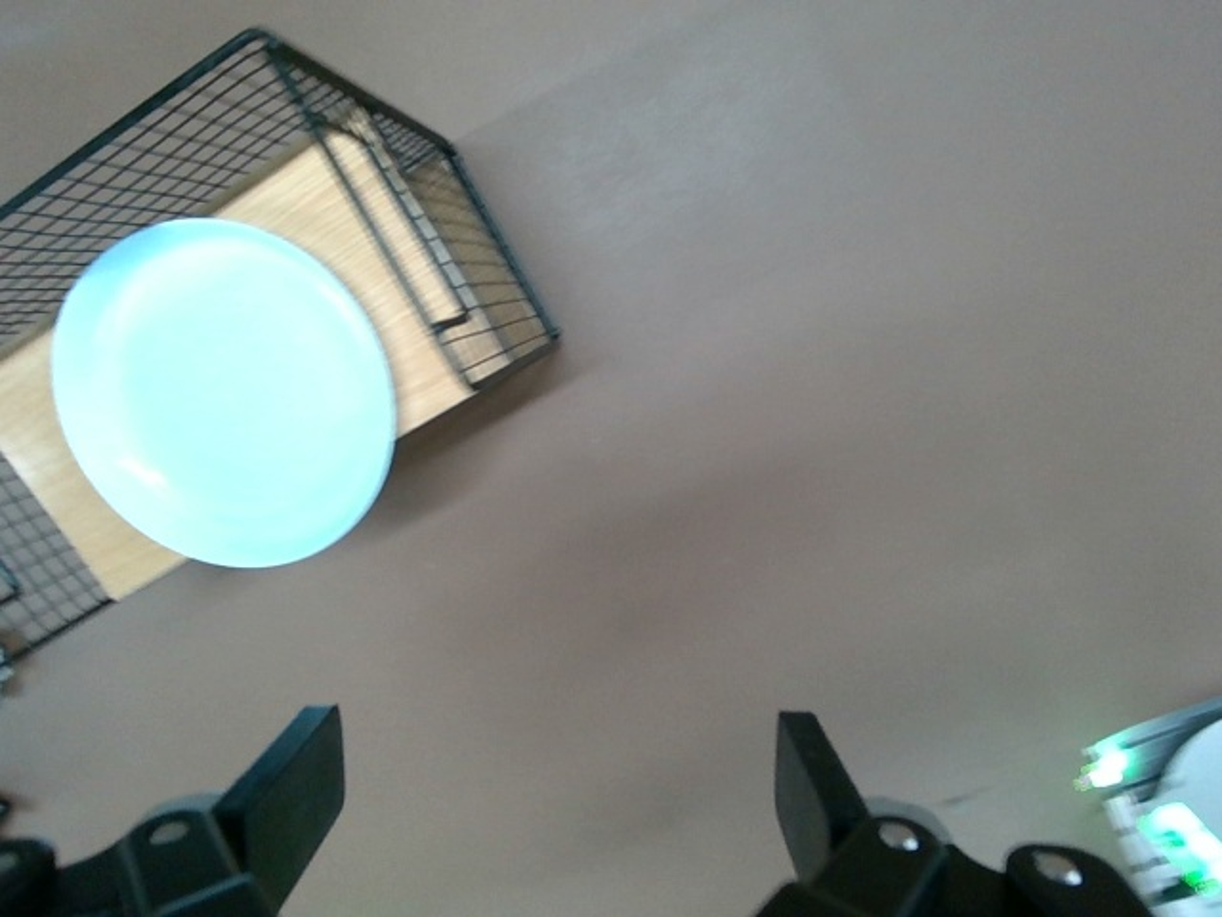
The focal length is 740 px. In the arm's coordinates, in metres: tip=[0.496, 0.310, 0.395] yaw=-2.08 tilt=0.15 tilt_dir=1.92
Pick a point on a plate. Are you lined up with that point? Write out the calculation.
Plate: at (222, 390)
Spot straight below the gripper: (648, 420)
Offset right in the picture ≈ -0.225 m
Offset up in the picture ≈ 0.045 m
Picture right, in the arm's axes = (cos(yaw), sin(yaw)) = (cos(-2.08), sin(-2.08)) = (-0.487, -0.873)
Picture up, in the arm's axes = (-sin(yaw), cos(yaw)) = (0.873, -0.487)
Move = offset right × picture right + offset up × picture up = -0.225 × (-0.487, -0.873) + 0.045 × (0.873, -0.487) = (0.149, 0.175) m
New position = tip + move = (0.496, 0.310) + (0.149, 0.175) = (0.645, 0.485) m
Distance to move = √(0.149² + 0.175²) = 0.230 m
Lined up (within 0.02 m)? 0.230 ≥ 0.02, so no
